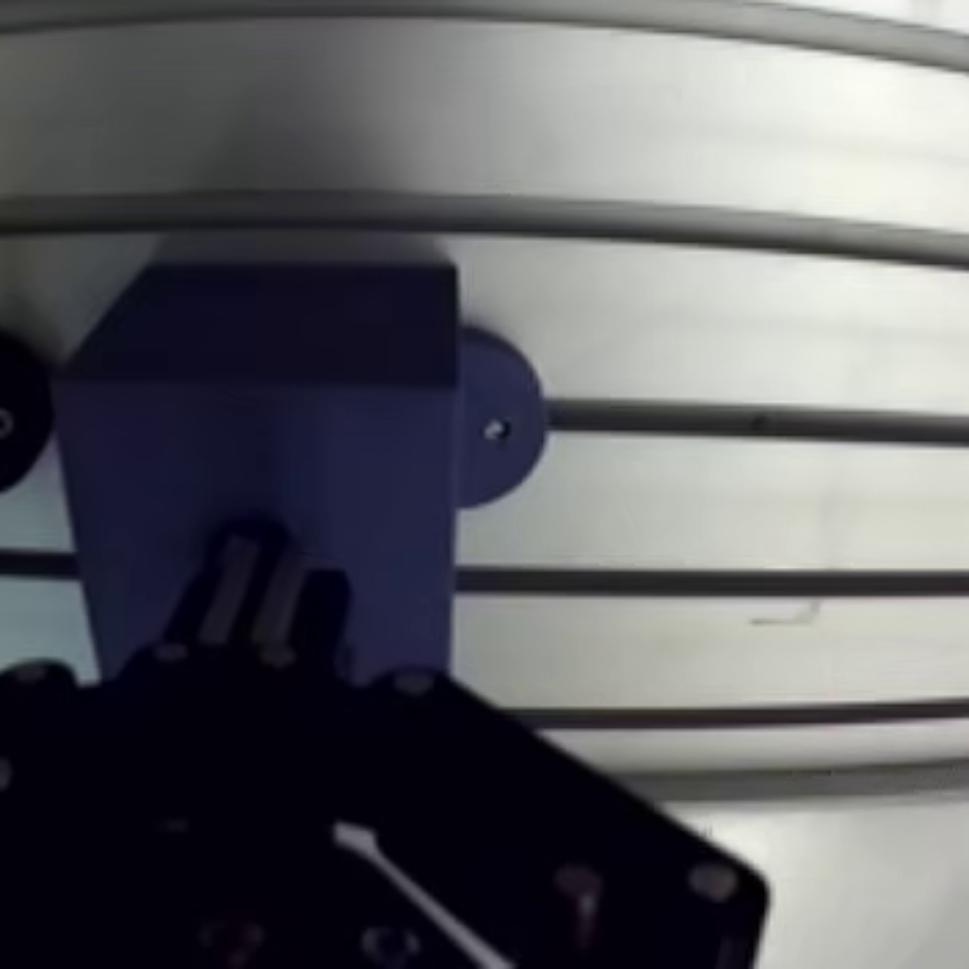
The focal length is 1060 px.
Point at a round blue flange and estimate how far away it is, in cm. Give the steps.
Location: (501, 412)
Opposite edges: (502, 340), (502, 495)
Size in the image = 495 - 340 = 155 px
Physical size ≈ 3.8 cm
Distance = focal length × physical size / size in the image = 1060 × 3.8 / 155 = 26.0 cm
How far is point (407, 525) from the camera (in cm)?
19.5
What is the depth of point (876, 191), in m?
0.233
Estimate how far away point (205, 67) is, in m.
0.219
